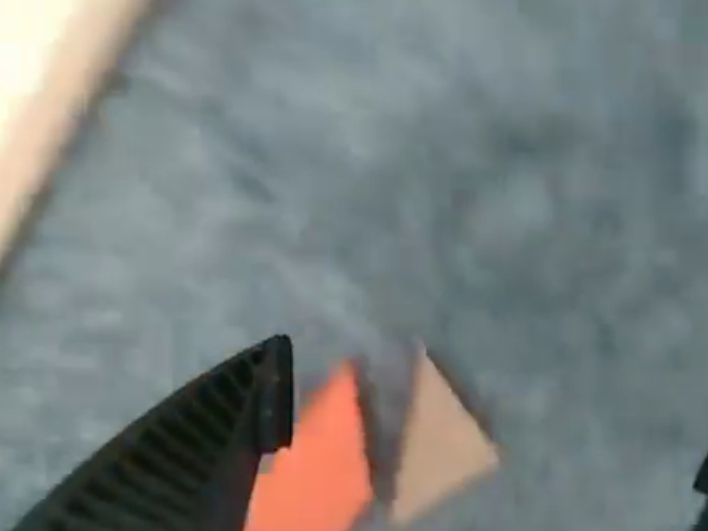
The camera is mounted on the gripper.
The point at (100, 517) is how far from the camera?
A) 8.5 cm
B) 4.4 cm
A
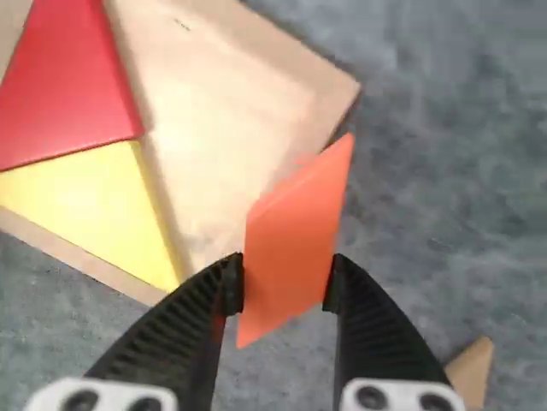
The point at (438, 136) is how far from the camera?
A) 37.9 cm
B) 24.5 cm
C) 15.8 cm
C
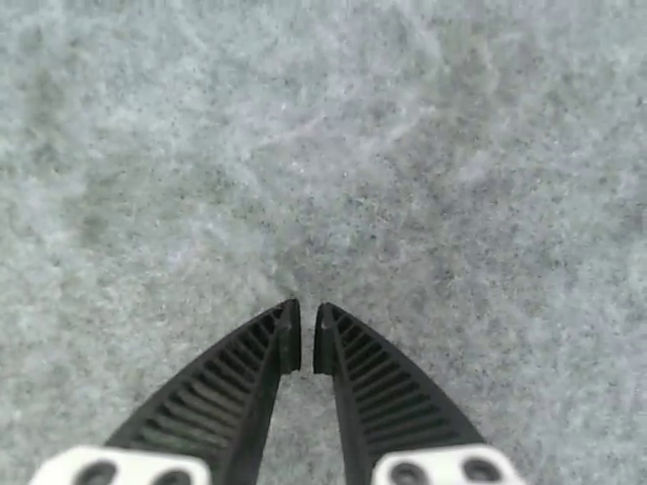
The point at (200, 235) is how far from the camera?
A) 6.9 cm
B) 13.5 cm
B
